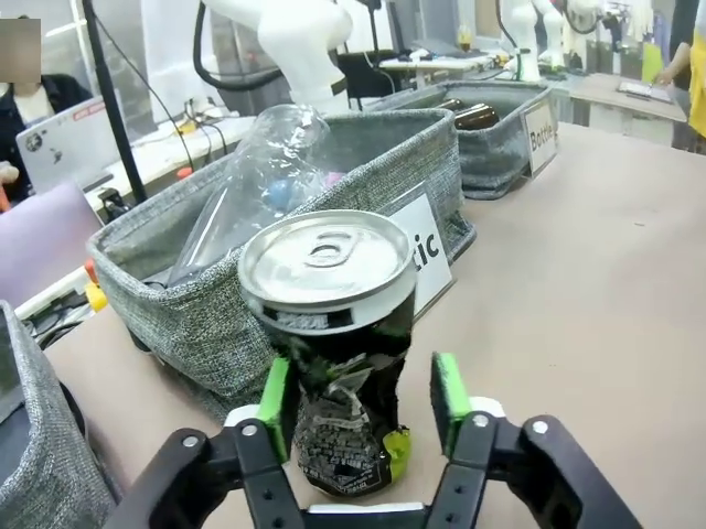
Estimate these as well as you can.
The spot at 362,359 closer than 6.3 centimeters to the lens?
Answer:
no
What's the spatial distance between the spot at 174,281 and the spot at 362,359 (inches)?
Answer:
6.4 inches
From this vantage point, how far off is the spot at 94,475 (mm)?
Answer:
156 millimeters
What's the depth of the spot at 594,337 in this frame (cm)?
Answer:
24.1 centimeters
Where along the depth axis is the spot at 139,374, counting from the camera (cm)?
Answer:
27.4 centimeters
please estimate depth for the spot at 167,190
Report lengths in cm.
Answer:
36.0 centimeters
